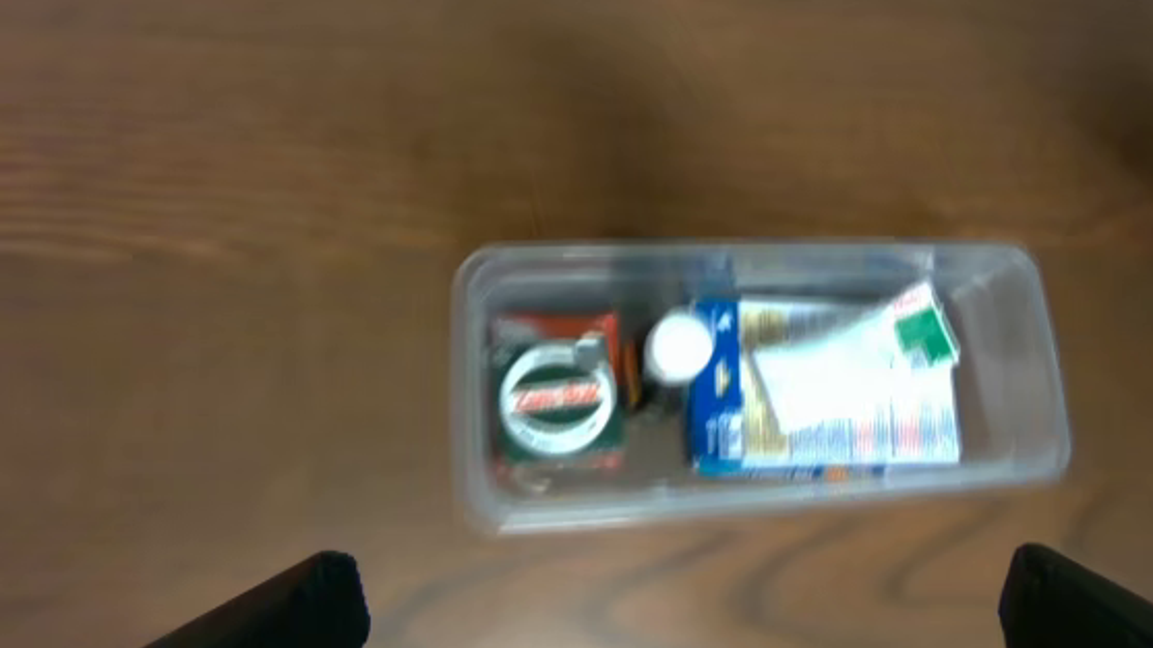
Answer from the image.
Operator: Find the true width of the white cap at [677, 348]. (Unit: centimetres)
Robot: 3.1 centimetres
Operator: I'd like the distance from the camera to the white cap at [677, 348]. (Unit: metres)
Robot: 0.327 metres
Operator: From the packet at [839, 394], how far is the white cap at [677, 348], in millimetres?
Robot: 113 millimetres
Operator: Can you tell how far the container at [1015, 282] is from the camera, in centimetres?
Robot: 39.0 centimetres
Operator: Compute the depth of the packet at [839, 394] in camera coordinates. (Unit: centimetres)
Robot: 38.5 centimetres
